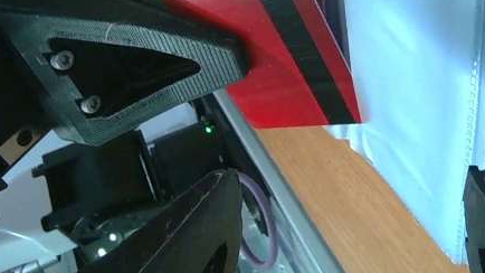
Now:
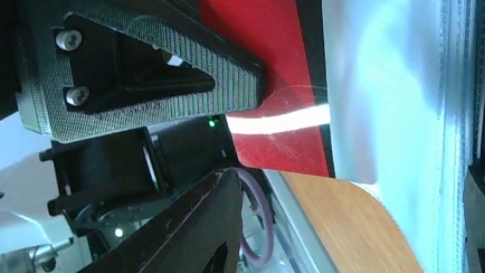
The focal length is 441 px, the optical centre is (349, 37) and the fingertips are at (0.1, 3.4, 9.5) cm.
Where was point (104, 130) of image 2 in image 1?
[122, 127]
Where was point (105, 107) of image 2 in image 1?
[119, 107]
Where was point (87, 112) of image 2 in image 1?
[104, 115]
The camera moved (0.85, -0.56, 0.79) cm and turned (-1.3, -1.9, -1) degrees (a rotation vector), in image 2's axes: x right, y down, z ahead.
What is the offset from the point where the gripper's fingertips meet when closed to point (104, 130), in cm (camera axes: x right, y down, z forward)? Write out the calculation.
Match in image 1: (122, 127)
Lens distortion: small
Corrected for the turn = (122, 127) rotated by (1.3, 1.9, 1) degrees = (140, 111)
Parallax in x = 140 - 104 = 36 px
Pixels from centre = 140 - 349 = -209 px
Depth = (focal length × move right - pixels from centre × move ahead) / parallax = (441 × 0.85 - (-209) × 0.79) / 36 = (374.85 - (-165.11)) / 36 = 539.96 / 36 = 15.0 cm
Right of the camera = (x - centre x) × depth / focal length = (104 - 349) × 15.0 / 441 = -8.3 cm
Down from the camera = (y - centre y) × depth / focal length = (130 - 37) × 15.0 / 441 = 3.2 cm
From the fingertips = (right, down, depth) - fingertips = (-8.3, 3.2, 15.0) - (0.1, 3.4, 9.5) = (-8.4, -0.2, 5.5) cm
Between the fingers? no
